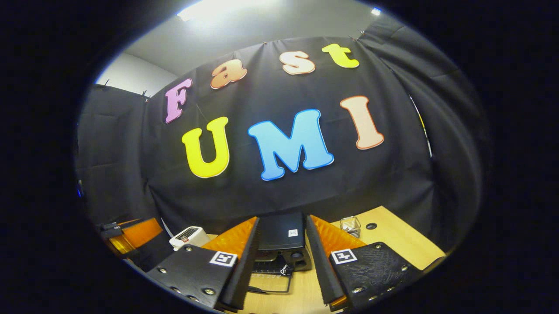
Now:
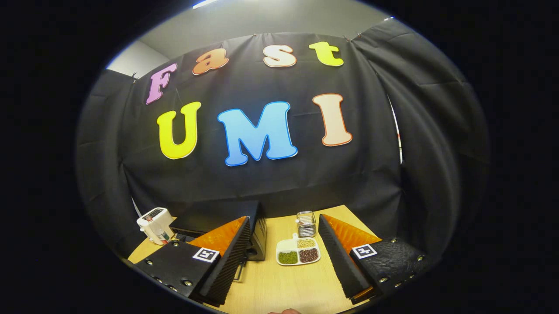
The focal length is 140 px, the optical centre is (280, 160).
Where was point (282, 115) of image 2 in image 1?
[314, 123]
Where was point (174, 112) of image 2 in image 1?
[199, 130]
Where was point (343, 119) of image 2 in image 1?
[372, 120]
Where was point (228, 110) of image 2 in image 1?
[257, 123]
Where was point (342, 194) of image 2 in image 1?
[380, 195]
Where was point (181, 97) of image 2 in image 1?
[204, 113]
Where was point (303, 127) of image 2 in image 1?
[337, 134]
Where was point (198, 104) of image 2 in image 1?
[225, 119]
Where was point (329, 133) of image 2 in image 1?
[362, 136]
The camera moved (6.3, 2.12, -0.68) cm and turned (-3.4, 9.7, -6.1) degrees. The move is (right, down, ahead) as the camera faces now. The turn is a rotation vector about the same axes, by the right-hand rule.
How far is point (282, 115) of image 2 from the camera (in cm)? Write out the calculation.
Same point in image 1: (314, 123)
Lens distortion: too large to triangulate
Estimated depth ≈ 60.9 cm
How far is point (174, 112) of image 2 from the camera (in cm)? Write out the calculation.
Same point in image 1: (199, 130)
Lens distortion: too large to triangulate
Estimated depth ≈ 55.4 cm
